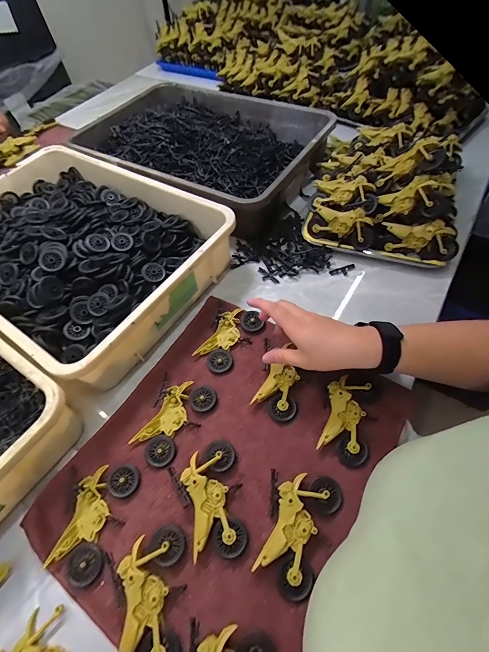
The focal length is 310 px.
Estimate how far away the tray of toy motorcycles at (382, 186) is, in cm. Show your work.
Edge pixels: (302, 230), (456, 230)
Real size: about 29.2 cm
Size in pixels = 456 - 302 = 154 px
Depth = focal length * real size / size in pixels = 310 * 29.2 / 154 = 58.8 cm
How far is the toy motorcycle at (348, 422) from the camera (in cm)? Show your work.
Edge pixels: (367, 382), (350, 466)
Real size: about 11.0 cm
Size in pixels = sqrt((367 - 350)^2 + (466 - 382)^2) = 86 px
Depth = focal length * real size / size in pixels = 310 * 11.0 / 86 = 39.7 cm
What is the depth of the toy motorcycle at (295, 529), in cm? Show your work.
Edge pixels: (325, 489), (293, 587)
Real size: about 11.3 cm
Size in pixels = sqrt((325 - 293)^2 + (587 - 489)^2) = 103 px
Depth = focal length * real size / size in pixels = 310 * 11.3 / 103 = 34.0 cm
